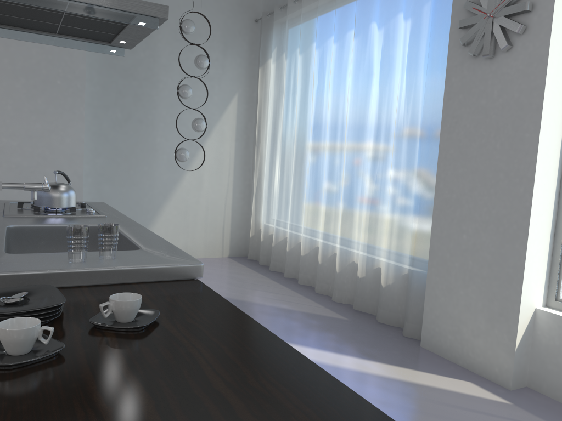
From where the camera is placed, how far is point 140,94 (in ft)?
18.6

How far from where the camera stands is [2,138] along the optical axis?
431cm

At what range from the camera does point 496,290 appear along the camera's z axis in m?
3.02

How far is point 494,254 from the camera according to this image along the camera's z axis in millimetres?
3045

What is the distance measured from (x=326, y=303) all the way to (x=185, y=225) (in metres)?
2.35

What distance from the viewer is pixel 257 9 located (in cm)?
623

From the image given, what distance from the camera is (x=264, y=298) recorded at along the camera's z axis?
4.59 m

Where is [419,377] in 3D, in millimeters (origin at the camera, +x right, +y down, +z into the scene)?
(865, 1046, 3037)

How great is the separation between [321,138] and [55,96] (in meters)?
2.55

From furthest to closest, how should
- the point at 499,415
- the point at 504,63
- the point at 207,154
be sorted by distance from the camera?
the point at 207,154 > the point at 504,63 > the point at 499,415

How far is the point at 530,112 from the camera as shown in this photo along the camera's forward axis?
2840mm

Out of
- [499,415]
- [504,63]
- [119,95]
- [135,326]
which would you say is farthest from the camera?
[119,95]

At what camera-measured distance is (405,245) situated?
3888 mm

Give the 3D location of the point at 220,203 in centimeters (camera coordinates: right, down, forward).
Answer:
(-78, -10, 630)

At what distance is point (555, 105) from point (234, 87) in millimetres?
4138

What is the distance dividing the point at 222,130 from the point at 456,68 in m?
3.47

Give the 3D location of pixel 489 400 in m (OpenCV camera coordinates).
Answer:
(1.19, 1.09, 2.79)

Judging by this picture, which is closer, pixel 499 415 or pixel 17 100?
pixel 499 415

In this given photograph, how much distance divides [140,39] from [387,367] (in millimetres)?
2692

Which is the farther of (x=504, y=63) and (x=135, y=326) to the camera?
(x=504, y=63)

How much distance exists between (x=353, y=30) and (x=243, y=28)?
2122mm

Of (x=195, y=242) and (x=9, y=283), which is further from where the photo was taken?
(x=195, y=242)

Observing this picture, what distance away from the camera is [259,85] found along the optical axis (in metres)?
6.07
